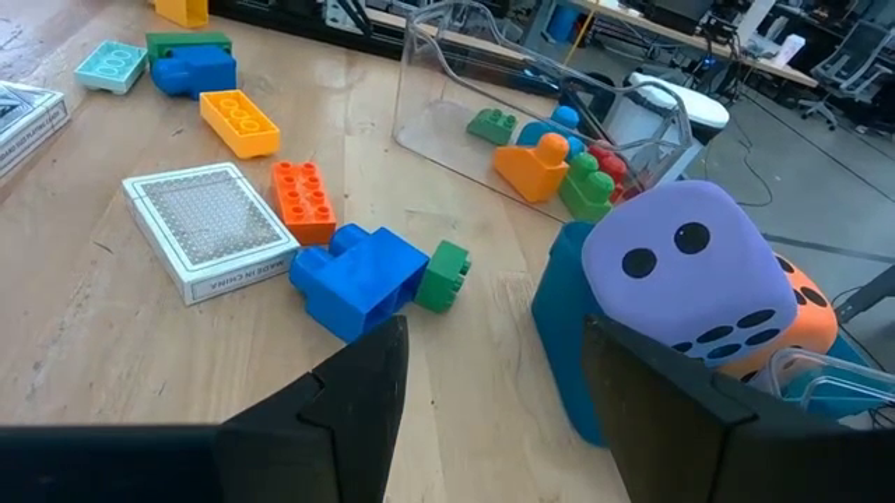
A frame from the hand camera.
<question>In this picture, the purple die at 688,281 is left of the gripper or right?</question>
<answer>right</answer>
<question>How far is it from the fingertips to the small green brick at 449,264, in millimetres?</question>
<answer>~170 mm</answer>
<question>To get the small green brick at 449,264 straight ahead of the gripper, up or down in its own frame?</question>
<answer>down</answer>
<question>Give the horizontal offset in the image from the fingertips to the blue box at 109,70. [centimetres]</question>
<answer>27.5 cm left</answer>
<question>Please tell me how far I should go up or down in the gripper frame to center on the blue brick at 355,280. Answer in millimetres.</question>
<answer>44 mm down</answer>
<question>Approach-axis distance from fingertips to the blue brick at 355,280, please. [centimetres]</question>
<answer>~13.0 cm</answer>
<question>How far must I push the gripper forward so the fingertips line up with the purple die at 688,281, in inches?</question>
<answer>~3.6 in</answer>
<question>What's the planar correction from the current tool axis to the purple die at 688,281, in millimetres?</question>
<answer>99 mm right, 29 mm down</answer>
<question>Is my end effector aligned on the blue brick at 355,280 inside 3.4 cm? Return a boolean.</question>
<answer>false</answer>
